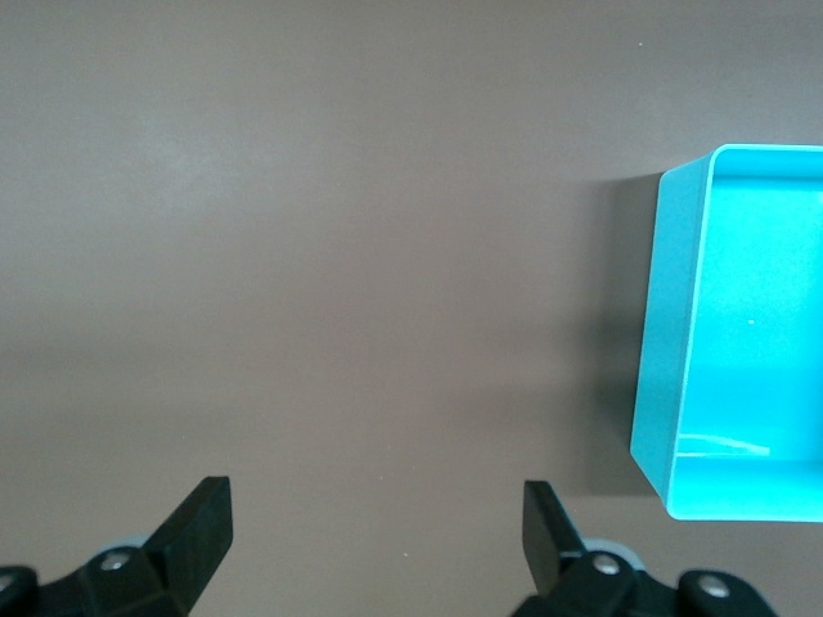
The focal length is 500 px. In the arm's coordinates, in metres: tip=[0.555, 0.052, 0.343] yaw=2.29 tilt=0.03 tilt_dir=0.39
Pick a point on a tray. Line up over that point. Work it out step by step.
Tray: pixel (664, 336)
Going straight down, the gripper lands at: (403, 321)
Offset right in the picture: about 0.245 m
Offset up in the picture: about -0.009 m
Picture right, in the arm's axes = (cos(yaw), sin(yaw)) = (cos(2.29), sin(2.29)) = (-0.659, 0.752)
Picture up, in the arm's axes = (-sin(yaw), cos(yaw)) = (-0.752, -0.659)
Move = offset right * picture right + offset up * picture up = 0.245 * (-0.659, 0.752) + (-0.009) * (-0.752, -0.659) = (-0.155, 0.190) m
New position = tip + move = (0.555, 0.052) + (-0.155, 0.190) = (0.400, 0.242) m
Distance to move = sqrt((-0.155)^2 + 0.190^2) = 0.245 m
Lined up before moving (within 0.02 m)? 0.245 >= 0.02, so no
